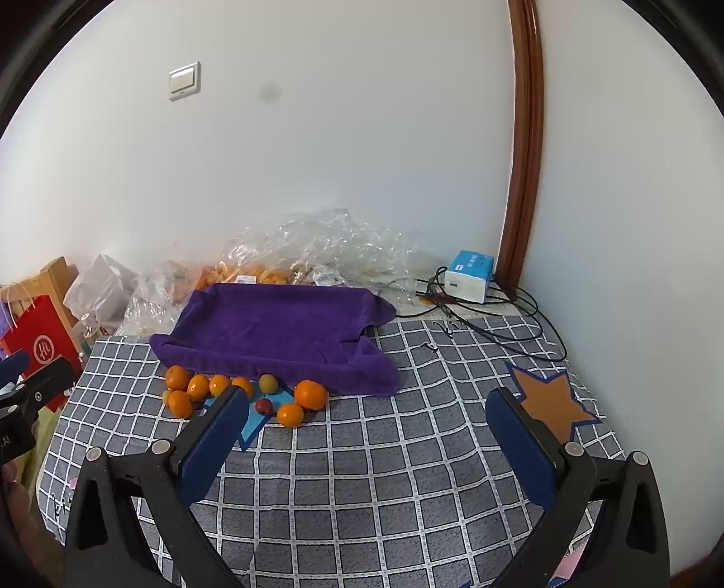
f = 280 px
Which of the point at column 270, row 489 and the point at column 599, row 250 is the camera farther from?
Answer:
The point at column 599, row 250.
Range to the point at column 171, row 263 (millimeters)?
Answer:
516 mm.
quick q: the point at column 445, row 399 under 240 mm from the cam? Yes or no?
Answer:
No.
In this picture, how far from the camera is the point at column 353, row 225 (millimeters)?
Answer:
587 mm.
Please determine how far apart the point at column 599, row 250 and the point at column 389, row 503 are. In millimeters, please.
Answer:
510 mm.
What distance separates the point at column 179, row 118 from the camera (millimeters)?
Answer:
431 mm.
